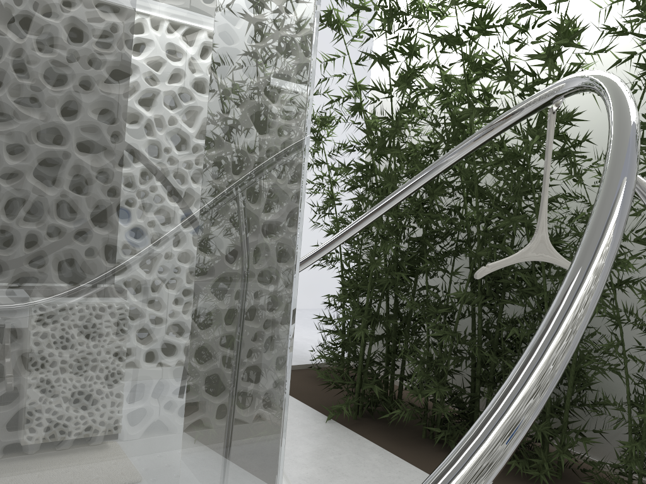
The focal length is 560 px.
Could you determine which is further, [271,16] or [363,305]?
[363,305]

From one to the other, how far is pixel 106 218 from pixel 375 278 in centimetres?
320

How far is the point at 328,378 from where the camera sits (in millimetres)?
4330

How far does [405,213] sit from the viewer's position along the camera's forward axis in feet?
14.1

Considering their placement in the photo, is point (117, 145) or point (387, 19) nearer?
point (117, 145)

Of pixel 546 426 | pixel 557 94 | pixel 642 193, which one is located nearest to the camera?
pixel 642 193

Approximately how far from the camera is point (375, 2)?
10.4 meters

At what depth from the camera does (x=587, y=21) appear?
13.4ft

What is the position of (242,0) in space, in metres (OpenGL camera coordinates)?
(-0.22, 0.66, -1.52)

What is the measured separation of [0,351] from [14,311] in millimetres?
92

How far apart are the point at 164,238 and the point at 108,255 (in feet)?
0.47

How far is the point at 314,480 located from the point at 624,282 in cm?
214

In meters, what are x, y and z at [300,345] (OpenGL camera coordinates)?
(-0.27, -1.27, -6.82)

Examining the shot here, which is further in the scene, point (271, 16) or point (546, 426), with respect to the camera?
point (546, 426)

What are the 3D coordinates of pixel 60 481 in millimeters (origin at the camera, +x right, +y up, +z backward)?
(-626, -571, -1334)

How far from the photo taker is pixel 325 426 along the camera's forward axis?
13.4 feet

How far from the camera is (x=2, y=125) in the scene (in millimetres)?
1221

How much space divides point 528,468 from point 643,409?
0.81 metres

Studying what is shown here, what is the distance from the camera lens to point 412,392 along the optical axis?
396cm

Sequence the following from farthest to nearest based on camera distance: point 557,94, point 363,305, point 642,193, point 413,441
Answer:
1. point 363,305
2. point 413,441
3. point 557,94
4. point 642,193

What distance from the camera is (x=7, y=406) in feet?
4.14

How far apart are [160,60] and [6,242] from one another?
567 mm

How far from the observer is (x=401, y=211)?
4.53 m
